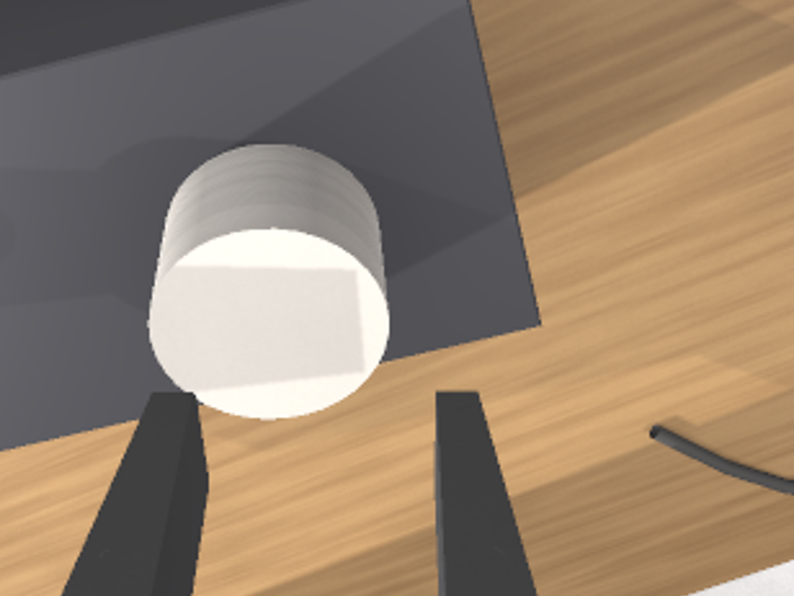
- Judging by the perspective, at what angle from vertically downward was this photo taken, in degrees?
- about 37 deg
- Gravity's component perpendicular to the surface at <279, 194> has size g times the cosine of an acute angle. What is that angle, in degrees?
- about 90 deg
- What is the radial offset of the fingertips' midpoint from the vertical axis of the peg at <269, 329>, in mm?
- about 6mm
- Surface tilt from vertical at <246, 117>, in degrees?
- about 90 deg
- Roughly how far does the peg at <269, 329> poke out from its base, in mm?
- about 23mm
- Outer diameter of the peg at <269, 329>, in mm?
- about 33mm
